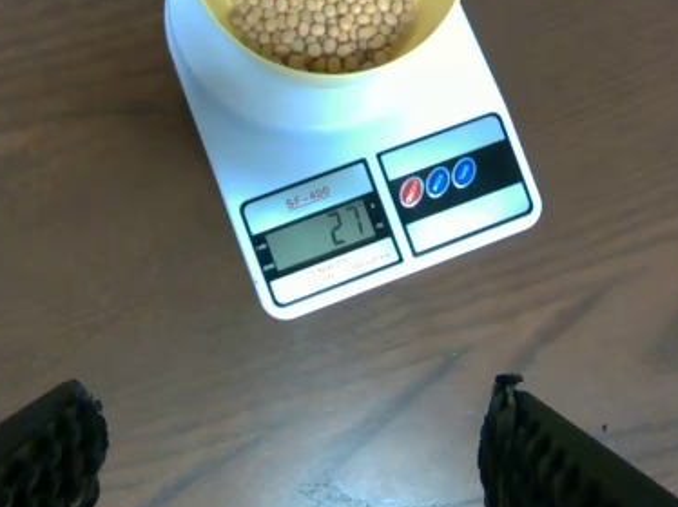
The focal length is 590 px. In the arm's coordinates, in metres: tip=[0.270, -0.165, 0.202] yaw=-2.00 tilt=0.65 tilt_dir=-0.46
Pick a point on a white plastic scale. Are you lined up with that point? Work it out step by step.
White plastic scale: pixel (372, 171)
Going straight down, the gripper lands at: (285, 361)
Error right in the picture ≈ 0.043 m
Error up in the picture ≈ 0.094 m
Picture right, in the arm's axes = (cos(yaw), sin(yaw)) = (cos(-2.00), sin(-2.00)) = (-0.416, -0.909)
Picture up, in the arm's axes = (-sin(yaw), cos(yaw)) = (0.909, -0.416)
Move = error right × picture right + error up × picture up = 0.043 × (-0.416, -0.909) + 0.094 × (0.909, -0.416) = (0.068, -0.078) m
Goal = tip + move = (0.270, -0.165) + (0.068, -0.078) = (0.338, -0.243) m
Distance to move = √(0.068² + (-0.078)²) = 0.103 m
Lined up (within 0.02 m)? 0.103 ≥ 0.02, so no
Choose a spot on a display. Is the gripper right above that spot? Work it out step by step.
Display: pixel (336, 230)
Going straight down, the gripper lands at: (285, 361)
Error right in the picture ≈ 0.024 m
Error up in the picture ≈ 0.065 m
Picture right, in the arm's axes = (cos(yaw), sin(yaw)) = (cos(-2.00), sin(-2.00)) = (-0.416, -0.909)
Picture up, in the arm's axes = (-sin(yaw), cos(yaw)) = (0.909, -0.416)
Move = error right × picture right + error up × picture up = 0.024 × (-0.416, -0.909) + 0.065 × (0.909, -0.416) = (0.049, -0.049) m
Goal = tip + move = (0.270, -0.165) + (0.049, -0.049) = (0.319, -0.214) m
Distance to move = √(0.049² + (-0.049)²) = 0.069 m
Lined up (within 0.02 m)? 0.069 ≥ 0.02, so no
